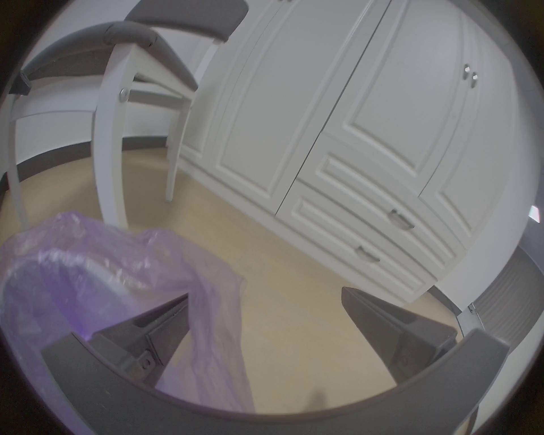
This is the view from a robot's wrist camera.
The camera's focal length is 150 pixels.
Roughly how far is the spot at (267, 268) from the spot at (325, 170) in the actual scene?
The spot at (267, 268) and the spot at (325, 170) are 38 centimetres apart.
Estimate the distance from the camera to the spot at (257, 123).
The photo places the spot at (257, 123) at a depth of 50 centimetres.
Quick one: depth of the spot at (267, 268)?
The spot at (267, 268) is at a depth of 48 centimetres.
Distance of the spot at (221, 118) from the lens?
The distance between the lens and the spot at (221, 118) is 54 centimetres.
